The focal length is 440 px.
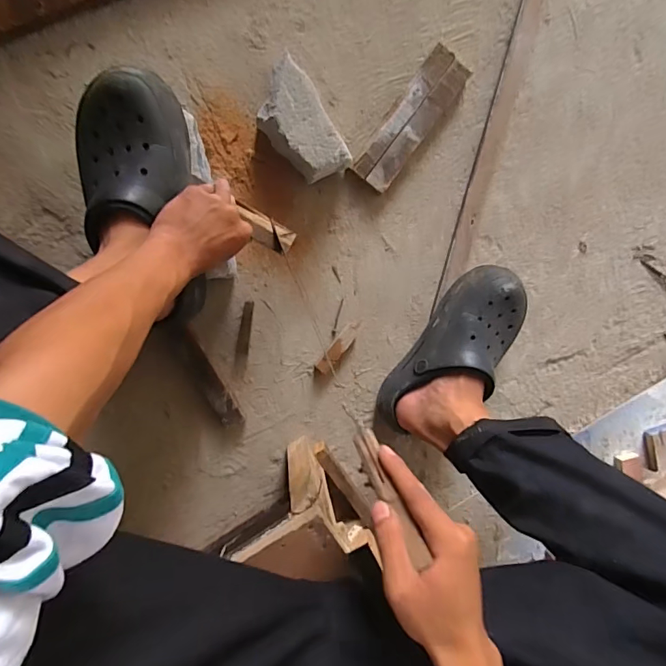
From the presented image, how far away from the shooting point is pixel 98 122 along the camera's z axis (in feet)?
1.461

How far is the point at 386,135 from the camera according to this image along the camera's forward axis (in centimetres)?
60.4

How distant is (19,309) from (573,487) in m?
0.529

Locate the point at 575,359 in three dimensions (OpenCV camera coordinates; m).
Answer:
(0.385, 0.041, 0.707)

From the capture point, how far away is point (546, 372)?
70.4 cm

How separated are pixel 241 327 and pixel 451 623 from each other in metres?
0.437

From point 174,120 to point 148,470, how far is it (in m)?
0.491

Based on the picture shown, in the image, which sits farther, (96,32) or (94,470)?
(96,32)

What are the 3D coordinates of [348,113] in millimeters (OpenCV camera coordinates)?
(21, -307, 613)

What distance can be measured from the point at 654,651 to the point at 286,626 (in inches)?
11.61

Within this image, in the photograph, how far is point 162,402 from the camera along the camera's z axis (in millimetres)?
653

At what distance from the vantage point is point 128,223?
0.429 meters

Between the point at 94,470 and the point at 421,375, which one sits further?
the point at 421,375

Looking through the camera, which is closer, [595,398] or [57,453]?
[57,453]

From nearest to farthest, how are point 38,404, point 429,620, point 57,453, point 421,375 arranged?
point 57,453 < point 38,404 < point 429,620 < point 421,375

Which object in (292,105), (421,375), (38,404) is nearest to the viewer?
(38,404)

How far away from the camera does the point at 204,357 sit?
0.618m

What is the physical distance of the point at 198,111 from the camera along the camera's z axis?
0.592 meters

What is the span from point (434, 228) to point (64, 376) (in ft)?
1.765

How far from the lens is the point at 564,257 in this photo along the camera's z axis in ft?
2.219

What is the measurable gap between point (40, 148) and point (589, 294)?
2.683 feet

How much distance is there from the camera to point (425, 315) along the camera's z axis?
665mm

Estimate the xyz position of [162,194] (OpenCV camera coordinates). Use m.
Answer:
(-0.176, -0.144, 0.452)
